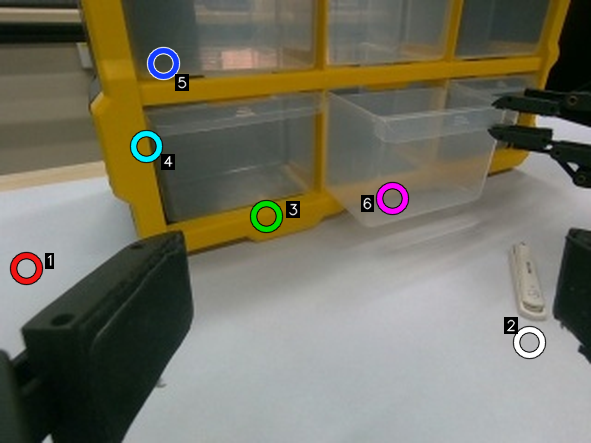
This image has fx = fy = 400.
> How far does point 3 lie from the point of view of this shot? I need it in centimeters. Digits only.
30.2
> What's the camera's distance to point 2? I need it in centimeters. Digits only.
21.9
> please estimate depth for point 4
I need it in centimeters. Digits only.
24.0
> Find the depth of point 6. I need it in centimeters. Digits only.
27.6
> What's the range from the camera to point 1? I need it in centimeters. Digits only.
28.5
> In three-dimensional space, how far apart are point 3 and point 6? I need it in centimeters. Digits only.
9.3
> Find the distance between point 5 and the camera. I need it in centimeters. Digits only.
23.3
